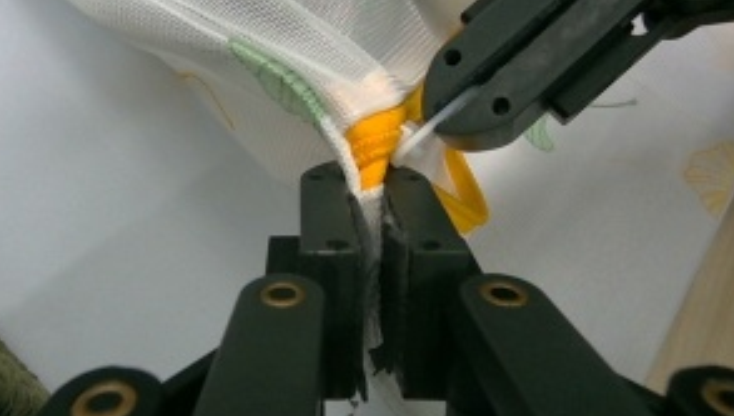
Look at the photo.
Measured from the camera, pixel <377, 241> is 87 mm away.
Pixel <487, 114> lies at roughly 92 mm from the camera.
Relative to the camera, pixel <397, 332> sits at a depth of 79 mm.
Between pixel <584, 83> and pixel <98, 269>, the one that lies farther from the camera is pixel <98, 269>.
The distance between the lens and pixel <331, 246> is 77 mm.
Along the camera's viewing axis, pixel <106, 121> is 162 mm out.
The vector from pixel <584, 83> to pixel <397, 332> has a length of 55 mm.
